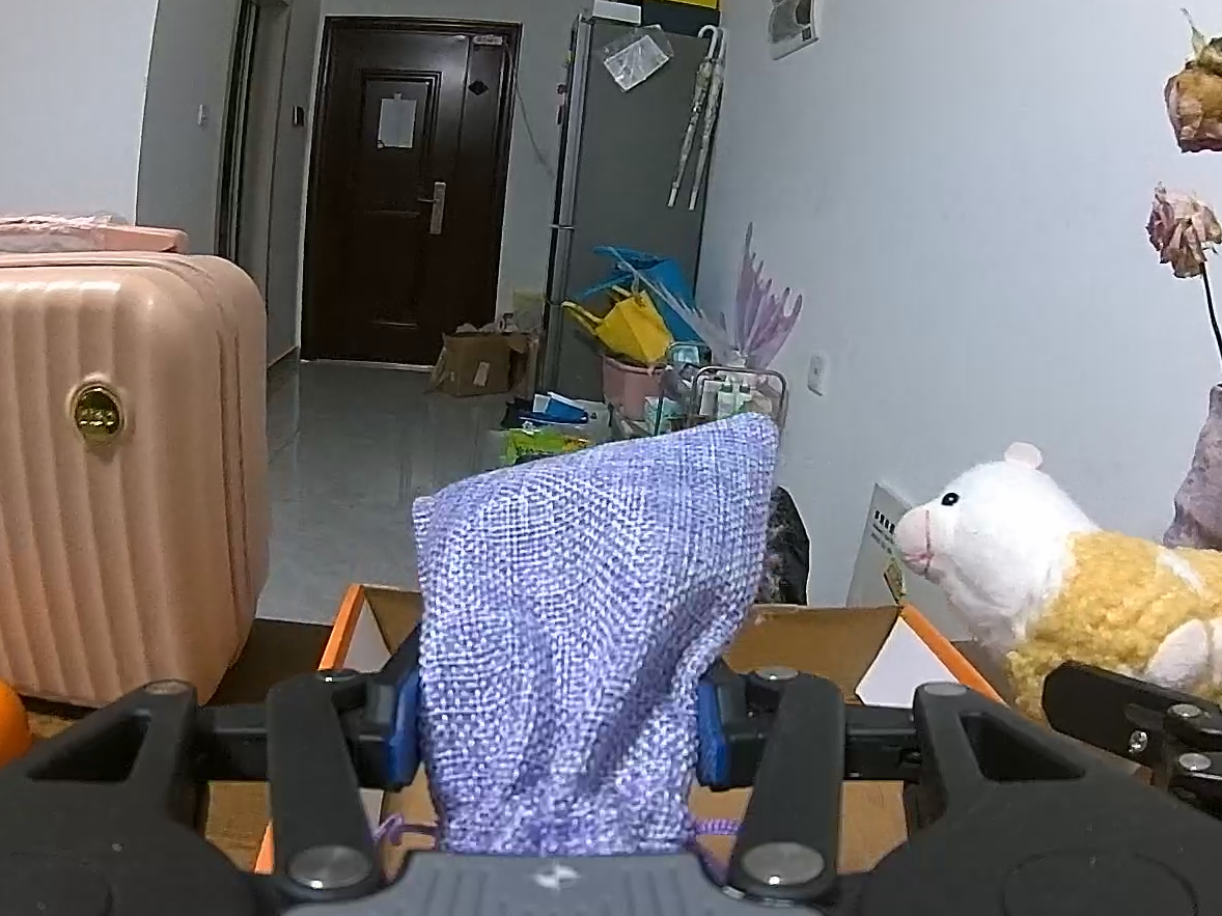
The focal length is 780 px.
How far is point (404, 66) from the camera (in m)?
4.16
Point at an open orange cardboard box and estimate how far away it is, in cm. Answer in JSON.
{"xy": [812, 639], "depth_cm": 43.9}
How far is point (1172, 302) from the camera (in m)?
0.70
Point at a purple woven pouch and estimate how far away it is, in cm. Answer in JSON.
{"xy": [580, 639], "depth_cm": 12.0}
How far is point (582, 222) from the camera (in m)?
2.82
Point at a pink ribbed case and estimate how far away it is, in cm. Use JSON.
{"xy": [12, 471], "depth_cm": 29.9}
